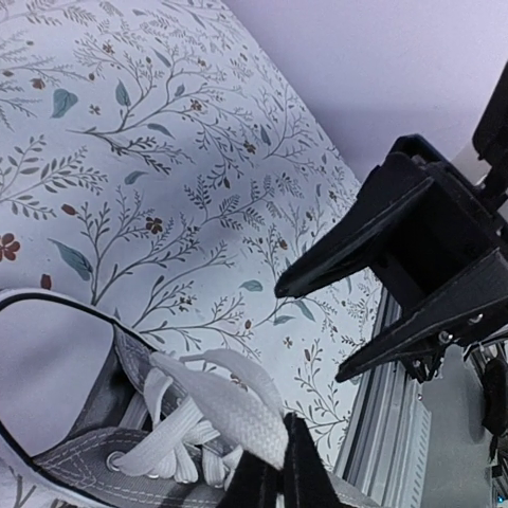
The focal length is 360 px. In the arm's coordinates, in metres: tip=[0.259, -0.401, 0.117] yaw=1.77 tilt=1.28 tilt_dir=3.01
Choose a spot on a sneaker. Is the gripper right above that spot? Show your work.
Sneaker: pixel (103, 418)
Going straight down, the gripper lands at: (180, 443)
Gap right in the image ≈ -0.027 m
Gap up in the image ≈ 0.004 m
Image right, in the arm's axes = (cos(yaw), sin(yaw)) = (cos(1.77), sin(1.77)) = (-0.198, 0.980)
Image up, in the arm's axes = (-sin(yaw), cos(yaw)) = (-0.980, -0.198)
Move = gap right × image right + gap up × image up = -0.027 × (-0.198, 0.980) + 0.004 × (-0.980, -0.198) = (0.001, -0.027) m
New position = tip + move = (0.259, -0.401) + (0.001, -0.027) = (0.260, -0.428) m
Length of the move = √(0.001² + (-0.027)²) = 0.027 m
Lined up (within 0.02 m)? 0.027 ≥ 0.02, so no
